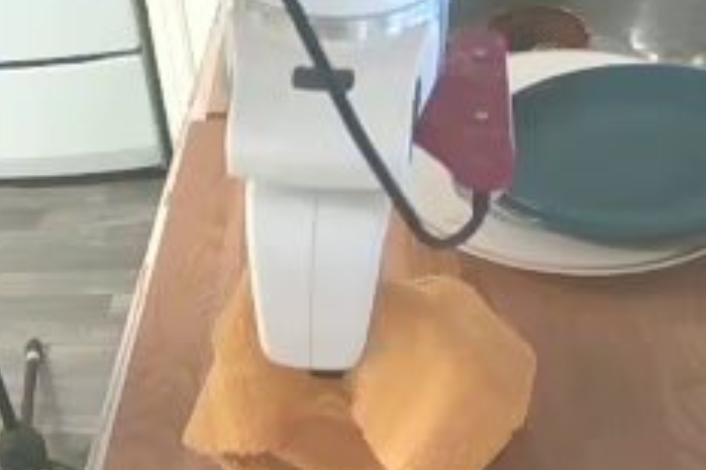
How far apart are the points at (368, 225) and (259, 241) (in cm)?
3.9
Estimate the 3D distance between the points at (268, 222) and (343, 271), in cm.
3.1
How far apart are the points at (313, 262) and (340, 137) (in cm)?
4.6
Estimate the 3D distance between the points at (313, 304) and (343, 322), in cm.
1.3
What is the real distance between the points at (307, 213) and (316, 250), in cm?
1.3
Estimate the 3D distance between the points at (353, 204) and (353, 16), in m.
0.066
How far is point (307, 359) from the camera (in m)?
0.435
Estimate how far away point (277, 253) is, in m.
0.415
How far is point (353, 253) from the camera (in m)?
0.411
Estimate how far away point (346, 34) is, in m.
0.421
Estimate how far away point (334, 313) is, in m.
0.422
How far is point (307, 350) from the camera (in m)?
0.433
